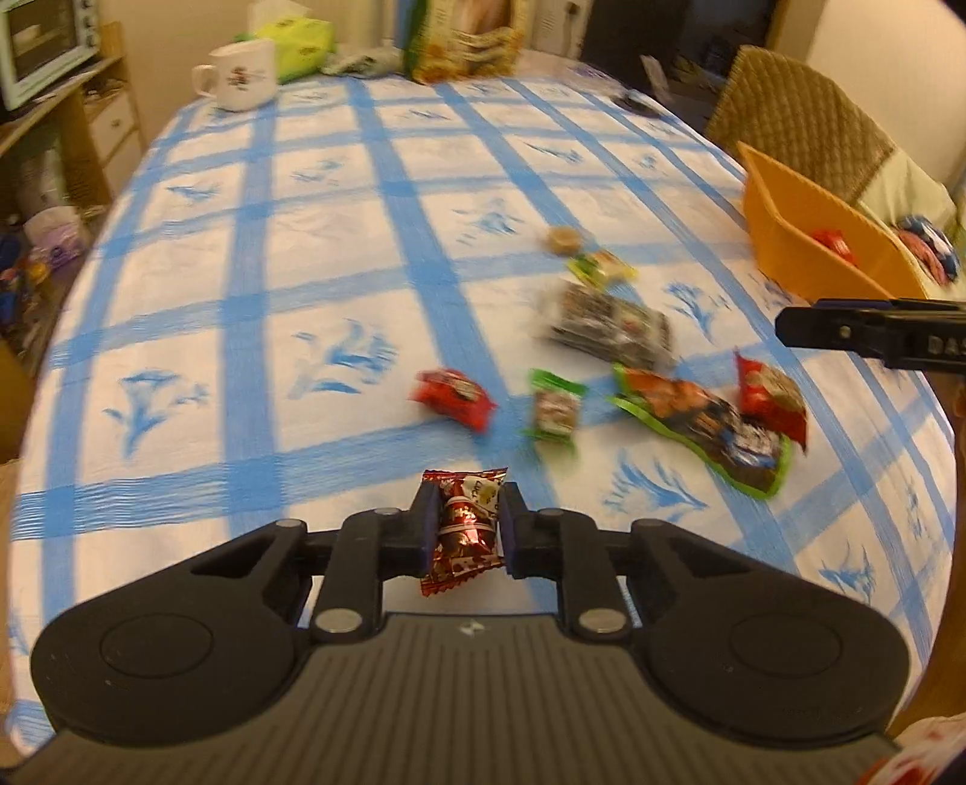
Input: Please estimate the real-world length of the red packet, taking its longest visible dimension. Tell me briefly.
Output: Best guess, 3.9 centimetres.
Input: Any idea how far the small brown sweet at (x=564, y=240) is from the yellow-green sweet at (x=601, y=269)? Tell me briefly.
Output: My estimate is 3.6 centimetres.
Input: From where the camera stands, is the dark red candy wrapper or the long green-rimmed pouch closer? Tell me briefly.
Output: the dark red candy wrapper
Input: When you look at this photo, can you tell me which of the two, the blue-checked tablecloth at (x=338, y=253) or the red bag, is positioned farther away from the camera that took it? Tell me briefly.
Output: The blue-checked tablecloth is further away.
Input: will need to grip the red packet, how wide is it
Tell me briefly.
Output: Approximately 2.1 centimetres.
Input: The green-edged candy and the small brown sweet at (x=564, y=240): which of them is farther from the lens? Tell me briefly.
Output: The small brown sweet, I'd say.
